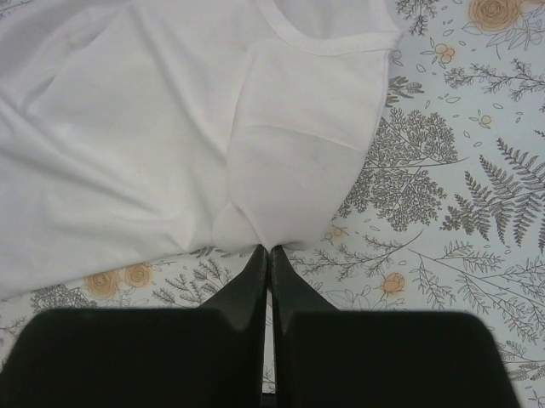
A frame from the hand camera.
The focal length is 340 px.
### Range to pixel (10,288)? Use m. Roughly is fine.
0.36

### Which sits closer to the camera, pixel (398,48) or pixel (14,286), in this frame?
pixel (398,48)

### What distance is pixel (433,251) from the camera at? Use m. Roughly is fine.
0.29

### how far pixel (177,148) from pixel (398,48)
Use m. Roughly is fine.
0.22

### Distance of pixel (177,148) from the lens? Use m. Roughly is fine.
0.33

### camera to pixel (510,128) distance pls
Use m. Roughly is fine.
0.28

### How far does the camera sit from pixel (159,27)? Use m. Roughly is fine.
0.32

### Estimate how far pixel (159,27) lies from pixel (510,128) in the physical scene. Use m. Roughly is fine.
0.33

